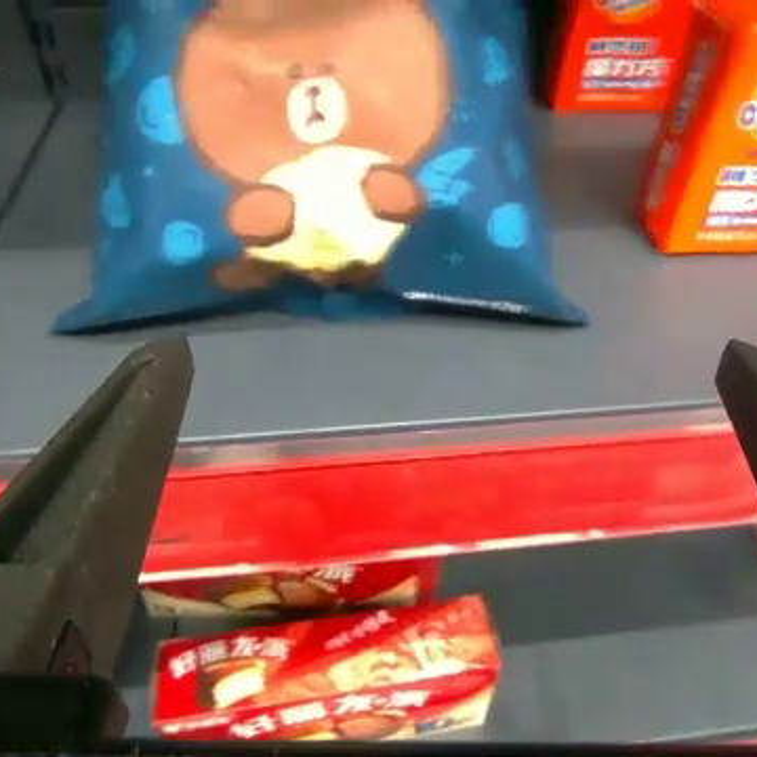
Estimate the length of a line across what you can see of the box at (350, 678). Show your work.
True span: about 25.0 cm
Edges: (152, 704), (498, 659)
Span in pixels = sqrt((498 - 152)^2 + (704 - 659)^2) = 349 px
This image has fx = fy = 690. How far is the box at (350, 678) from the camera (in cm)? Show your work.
Distance from the camera = focal length * true span / span in pixels = 690 * 25.0 / 349 = 49.4 cm
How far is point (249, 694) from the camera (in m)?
0.490
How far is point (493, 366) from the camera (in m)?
0.253
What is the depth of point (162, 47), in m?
0.216
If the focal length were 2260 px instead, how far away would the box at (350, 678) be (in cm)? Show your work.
Distance from the camera = focal length * true span / span in pixels = 2260 * 25.0 / 349 = 161.9 cm
